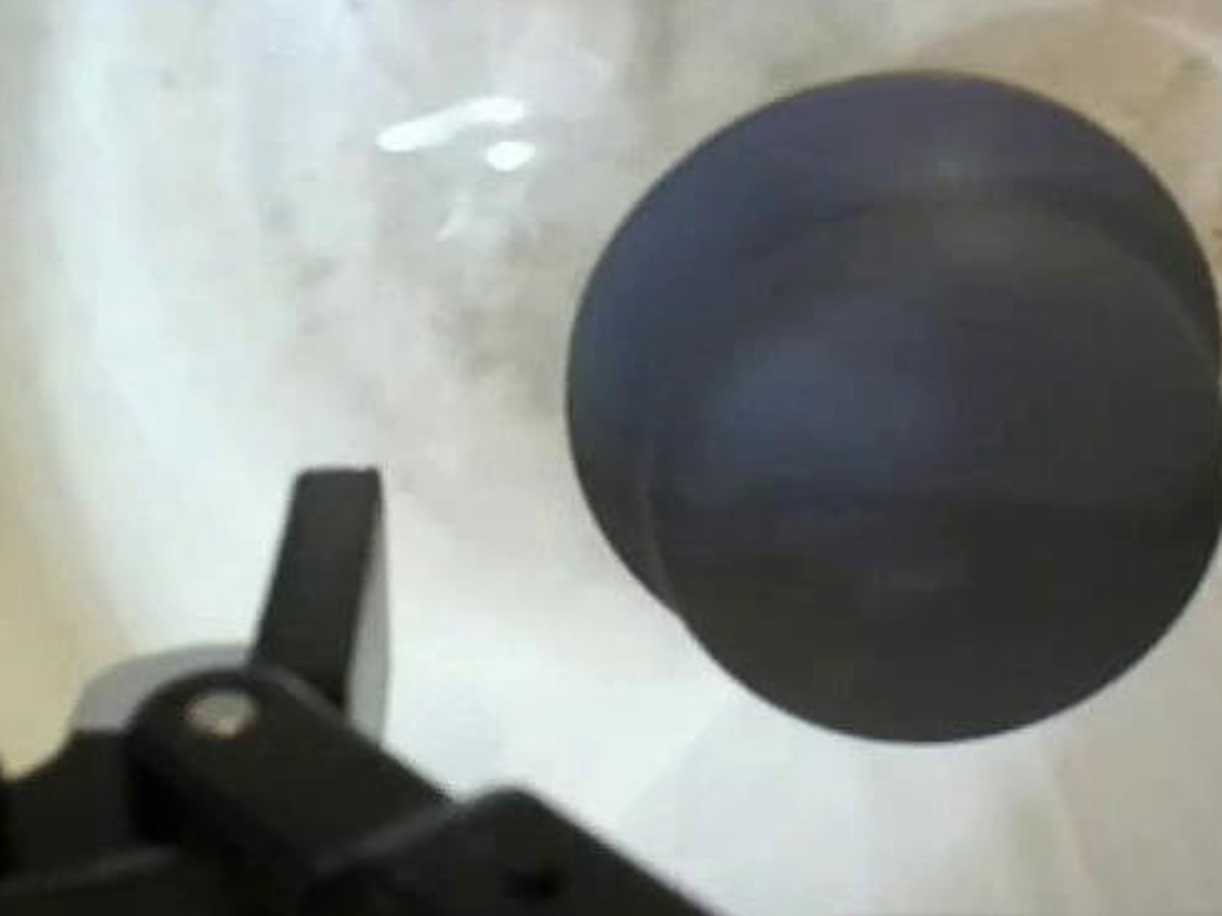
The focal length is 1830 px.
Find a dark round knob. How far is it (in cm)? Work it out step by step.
Position in the image: (934, 461)
Endpoints: (684, 158), (1153, 646)
Apparent size = sqrt((1153 - 684)**2 + (646 - 158)**2) = 677 px
Actual size ~ 6.2 cm
Depth = focal length * actual size / apparent size = 1830 * 6.2 / 677 = 16.8 cm
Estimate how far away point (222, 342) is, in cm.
28.5
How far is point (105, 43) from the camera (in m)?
0.27
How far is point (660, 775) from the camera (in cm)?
31.9
